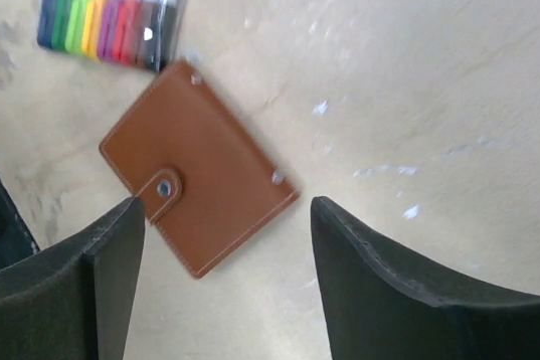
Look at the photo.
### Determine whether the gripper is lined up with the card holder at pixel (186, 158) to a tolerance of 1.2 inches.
No

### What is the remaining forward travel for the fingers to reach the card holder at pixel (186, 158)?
Around 75 millimeters forward.

